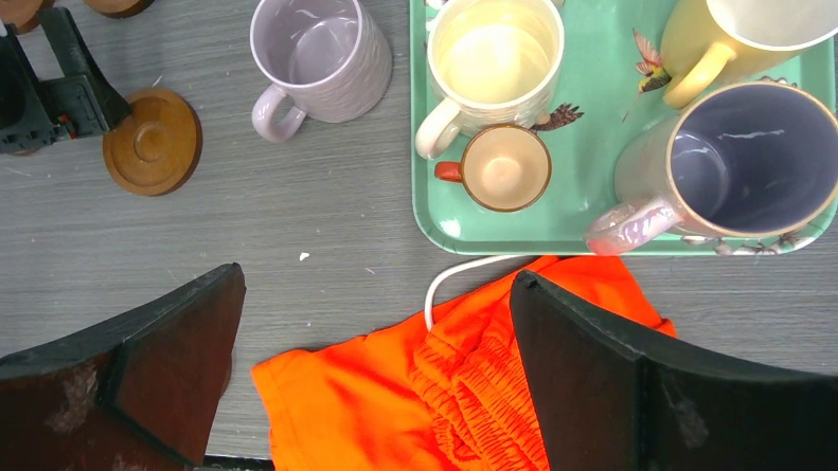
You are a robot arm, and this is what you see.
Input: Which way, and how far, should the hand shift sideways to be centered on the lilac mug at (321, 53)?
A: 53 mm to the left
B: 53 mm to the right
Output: A
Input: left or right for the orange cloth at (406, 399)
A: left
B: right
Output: B
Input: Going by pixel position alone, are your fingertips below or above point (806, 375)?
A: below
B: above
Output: B
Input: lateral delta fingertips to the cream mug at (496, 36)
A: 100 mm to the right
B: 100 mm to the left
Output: A
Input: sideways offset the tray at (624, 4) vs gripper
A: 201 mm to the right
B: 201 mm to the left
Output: A
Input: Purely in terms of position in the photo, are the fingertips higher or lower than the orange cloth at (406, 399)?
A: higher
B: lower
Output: A
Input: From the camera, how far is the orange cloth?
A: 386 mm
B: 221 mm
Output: A
